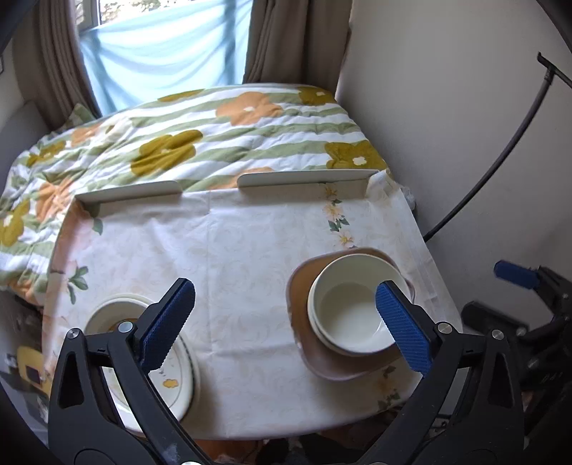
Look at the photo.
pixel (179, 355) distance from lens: 18.8 centimeters
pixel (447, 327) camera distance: 6.0 centimeters
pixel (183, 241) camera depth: 30.7 centimeters
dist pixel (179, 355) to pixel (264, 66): 133.3 centimeters
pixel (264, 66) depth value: 103.6 centimeters
